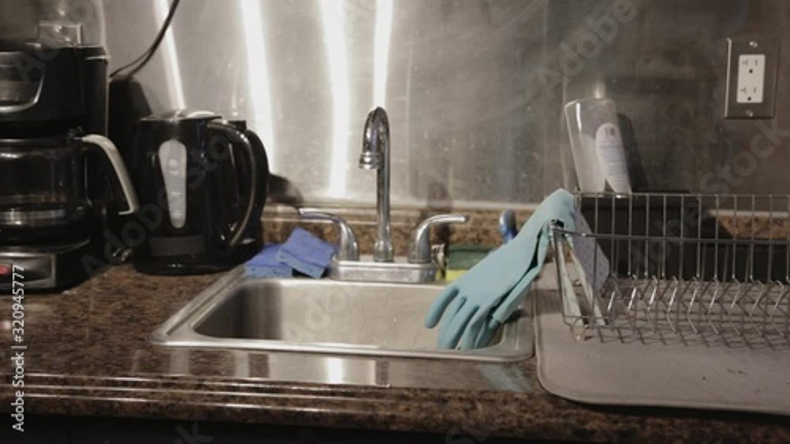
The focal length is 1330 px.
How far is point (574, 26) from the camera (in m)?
1.98
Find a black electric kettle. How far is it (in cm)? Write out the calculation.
Pixel: (198, 193)
Opposite edges: (196, 272), (199, 111)
Size in the image = √((199 - 196)² + (272 - 111)²) = 161 px
True size ≈ 22.7 cm
Depth = focal length × true size / size in the image = 1330 × 22.7 / 161 = 187.5 cm
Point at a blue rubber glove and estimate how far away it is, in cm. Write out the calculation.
Pixel: (496, 280)
Opposite edges: (438, 346), (572, 196)
Size in the image = √((572 - 438)² + (346 - 196)²) = 201 px
True size ≈ 25.1 cm
Depth = focal length × true size / size in the image = 1330 × 25.1 / 201 = 166.1 cm
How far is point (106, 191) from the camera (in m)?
1.98
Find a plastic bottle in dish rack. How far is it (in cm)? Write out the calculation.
Pixel: (598, 146)
Opposite edges: (585, 98), (613, 190)
Size in the image = √((613 - 585)² + (190 - 98)²) = 96 px
True size ≈ 13.9 cm
Depth = focal length × true size / size in the image = 1330 × 13.9 / 96 = 192.6 cm
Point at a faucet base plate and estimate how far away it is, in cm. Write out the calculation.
Pixel: (381, 270)
Opposite edges: (329, 269), (435, 272)
Size in the image = √((435 - 329)² + (272 - 269)²) = 106 px
True size ≈ 15.1 cm
Depth = focal length × true size / size in the image = 1330 × 15.1 / 106 = 189.5 cm
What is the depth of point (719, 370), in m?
1.47
